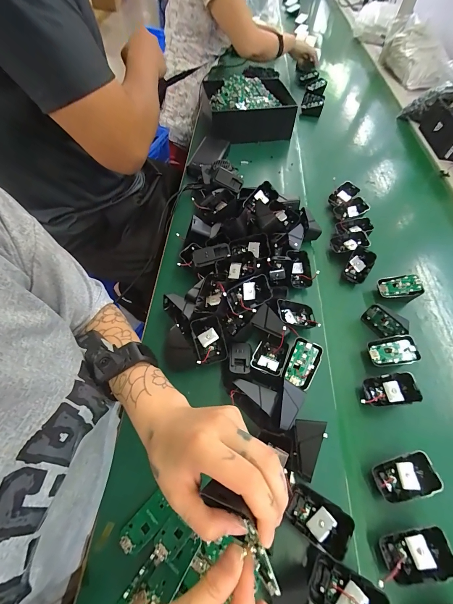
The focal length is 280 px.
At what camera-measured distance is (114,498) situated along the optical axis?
0.339 metres

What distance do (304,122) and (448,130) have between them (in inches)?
16.36

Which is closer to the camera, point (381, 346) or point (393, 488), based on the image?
point (393, 488)

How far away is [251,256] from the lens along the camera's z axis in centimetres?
46.0

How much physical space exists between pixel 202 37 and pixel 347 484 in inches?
54.12

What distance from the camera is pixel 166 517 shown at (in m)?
0.318

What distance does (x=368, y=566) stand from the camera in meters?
0.310

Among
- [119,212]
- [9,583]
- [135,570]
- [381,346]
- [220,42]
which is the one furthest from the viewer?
[220,42]

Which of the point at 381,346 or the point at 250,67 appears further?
the point at 250,67

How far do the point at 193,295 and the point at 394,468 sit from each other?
36.3cm

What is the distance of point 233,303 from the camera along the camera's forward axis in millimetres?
441

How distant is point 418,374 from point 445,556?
22.9 centimetres

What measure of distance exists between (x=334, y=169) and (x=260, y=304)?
2.658 feet

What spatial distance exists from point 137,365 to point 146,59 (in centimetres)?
59.3

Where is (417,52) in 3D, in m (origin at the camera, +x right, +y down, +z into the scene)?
(0.773, -1.010, 1.125)

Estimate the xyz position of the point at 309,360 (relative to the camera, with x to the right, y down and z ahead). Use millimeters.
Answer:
(121, 85, 404)

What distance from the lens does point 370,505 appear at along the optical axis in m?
0.352

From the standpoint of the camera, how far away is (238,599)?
180 mm

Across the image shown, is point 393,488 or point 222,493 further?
point 393,488

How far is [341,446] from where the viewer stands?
1.275 ft

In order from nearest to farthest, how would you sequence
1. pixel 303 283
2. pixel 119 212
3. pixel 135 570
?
pixel 135 570 → pixel 303 283 → pixel 119 212

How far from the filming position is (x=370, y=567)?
0.310 meters

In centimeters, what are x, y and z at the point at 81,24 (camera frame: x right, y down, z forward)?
(-19.0, -36.4, 36.3)
